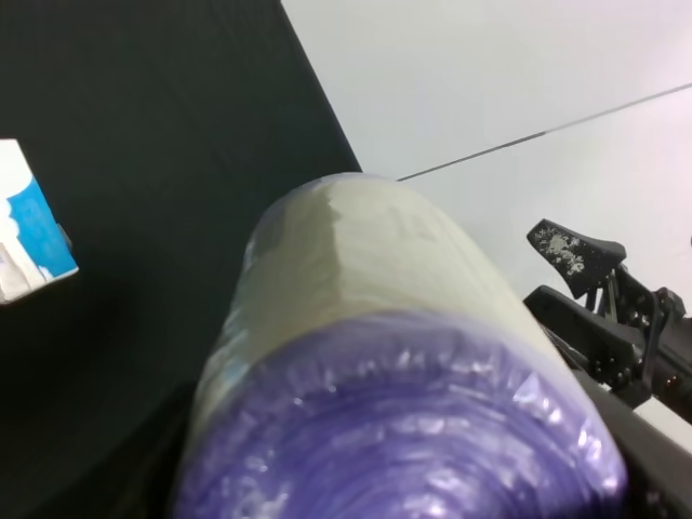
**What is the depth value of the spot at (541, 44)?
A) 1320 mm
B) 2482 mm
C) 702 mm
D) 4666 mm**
C

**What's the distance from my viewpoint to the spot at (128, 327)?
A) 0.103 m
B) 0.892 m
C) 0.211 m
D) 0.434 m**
D

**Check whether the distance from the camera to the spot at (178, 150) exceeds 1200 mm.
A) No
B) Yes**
A

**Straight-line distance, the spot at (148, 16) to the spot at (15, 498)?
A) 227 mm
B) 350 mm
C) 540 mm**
B

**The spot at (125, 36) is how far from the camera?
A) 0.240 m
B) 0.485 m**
B

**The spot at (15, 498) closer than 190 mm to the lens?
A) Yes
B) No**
B

